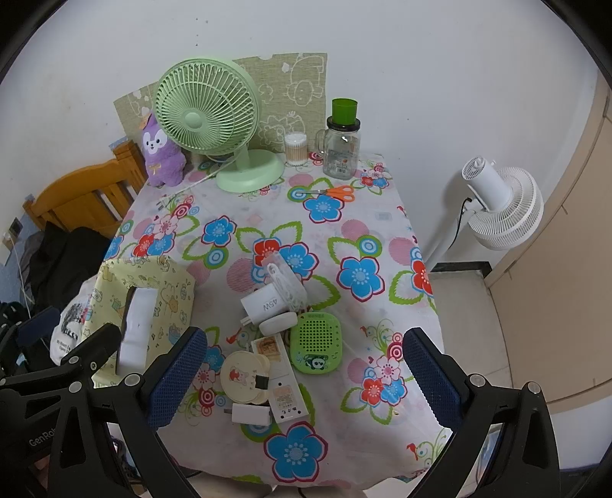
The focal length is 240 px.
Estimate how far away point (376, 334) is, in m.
0.329
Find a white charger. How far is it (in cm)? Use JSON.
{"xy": [264, 303], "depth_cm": 33.7}
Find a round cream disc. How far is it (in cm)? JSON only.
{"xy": [245, 376], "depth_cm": 28.0}
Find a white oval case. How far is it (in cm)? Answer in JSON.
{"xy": [278, 323], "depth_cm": 30.6}
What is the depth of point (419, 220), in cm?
84.8
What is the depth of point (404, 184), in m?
0.710
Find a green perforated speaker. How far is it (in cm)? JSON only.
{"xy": [316, 342], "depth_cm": 32.0}
